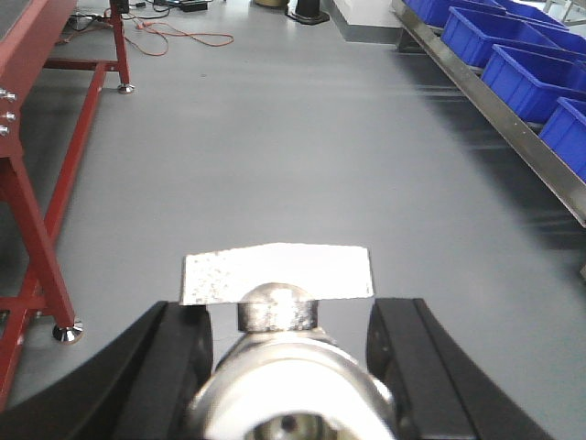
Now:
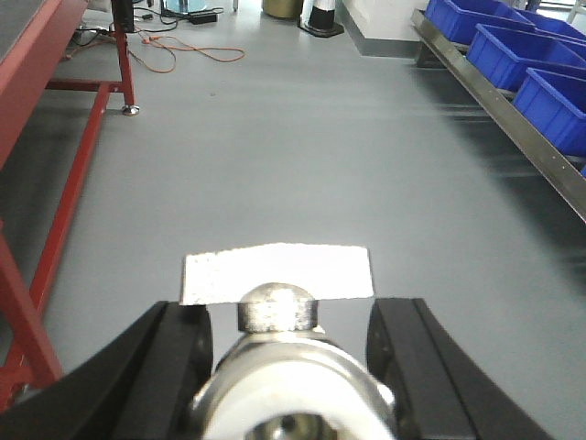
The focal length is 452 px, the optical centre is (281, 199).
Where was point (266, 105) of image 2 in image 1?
[255, 85]
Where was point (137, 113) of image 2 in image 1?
[132, 91]
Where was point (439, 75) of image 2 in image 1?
[419, 59]
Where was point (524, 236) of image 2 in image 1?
[492, 200]
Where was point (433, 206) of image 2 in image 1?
[409, 174]
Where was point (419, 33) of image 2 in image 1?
[400, 19]
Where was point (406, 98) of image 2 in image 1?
[387, 80]
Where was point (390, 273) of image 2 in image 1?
[368, 231]
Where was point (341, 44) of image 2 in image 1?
[327, 31]
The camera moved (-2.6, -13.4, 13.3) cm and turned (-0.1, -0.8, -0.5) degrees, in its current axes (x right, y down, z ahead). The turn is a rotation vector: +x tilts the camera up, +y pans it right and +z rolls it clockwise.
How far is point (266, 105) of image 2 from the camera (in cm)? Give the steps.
Match in image 1: (255, 85)
Lens distortion: small
Corrected for the turn = (255, 85) rotated by (0.1, 0.8, 0.5) degrees = (262, 84)
Parallax in y = 84 - 105 = -21 px
Pixels from centre = 84 - 199 = -115 px
Depth = (focal length * move down - pixels from centre * move ahead) / parallax = (452 * (-13.4) - (-115) * 13.3) / (-21) = (-6056.8 - (-1529.5)) / (-21) = -4527.3 / (-21) = 215.6 cm
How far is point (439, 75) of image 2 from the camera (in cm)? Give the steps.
Match in image 1: (419, 59)
Lens distortion: small
Corrected for the turn = (419, 59) rotated by (0.1, 0.8, 0.5) degrees = (427, 59)
Parallax in y = 59 - 75 = -16 px
Pixels from centre = 59 - 199 = -140 px
Depth = (focal length * move down - pixels from centre * move ahead) / parallax = (452 * (-13.4) - (-140) * 13.3) / (-16) = (-6056.8 - (-1862)) / (-16) = -4194.8 / (-16) = 262.2 cm
